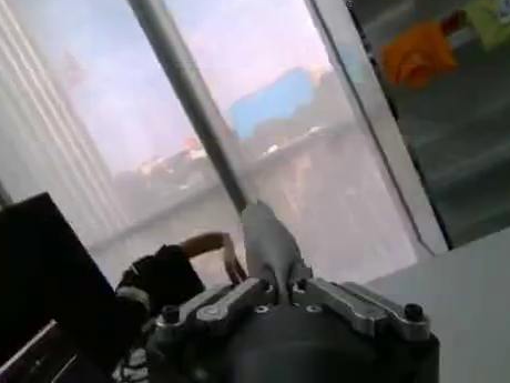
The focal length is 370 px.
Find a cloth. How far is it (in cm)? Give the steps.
Pixel: (418, 57)
Edges: (403, 34), (429, 80)
Size in the image = √((429 - 403)² + (80 - 34)²) = 53 px
Actual size ≈ 15.4 cm
Depth = focal length · actual size / size in the image = 370 · 15.4 / 53 = 107.5 cm
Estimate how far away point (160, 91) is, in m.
1.807
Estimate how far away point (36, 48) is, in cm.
182.3
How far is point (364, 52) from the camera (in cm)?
95.9
